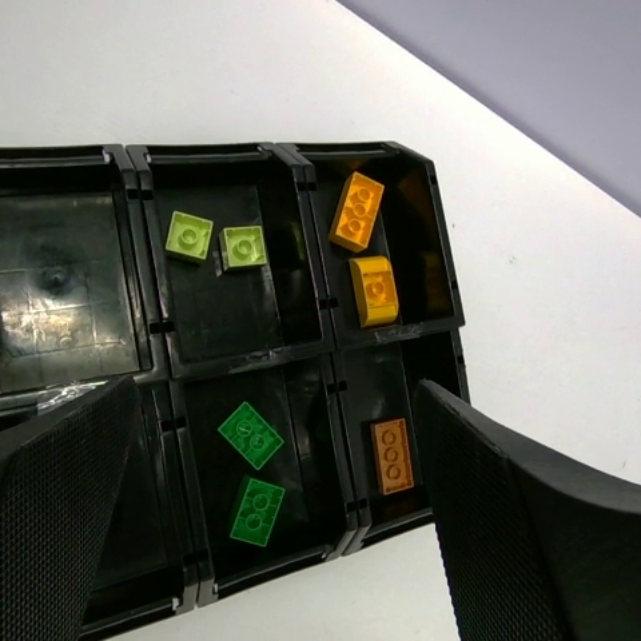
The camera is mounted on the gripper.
If the single orange brick at (391, 456) slid a bit leftward in the camera's view, would the room between it and the gripper become larger or smaller?
Options: smaller | larger
Answer: smaller
In normalised coordinates running from -1 at the right edge to +1 at the left edge, is the black tray at (152, 321)'s horizontal coordinate positive or negative?
Options: positive | negative
Answer: positive
